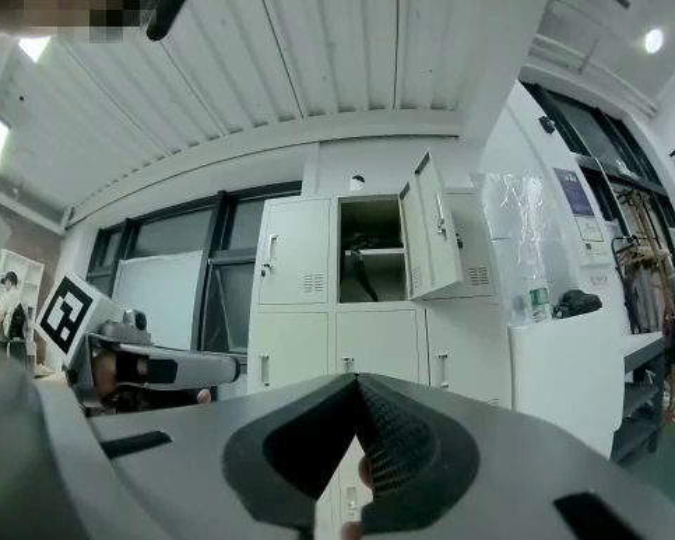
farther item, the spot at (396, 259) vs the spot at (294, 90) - the spot at (294, 90)
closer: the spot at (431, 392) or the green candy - green candy not found
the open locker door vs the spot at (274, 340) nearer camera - the open locker door
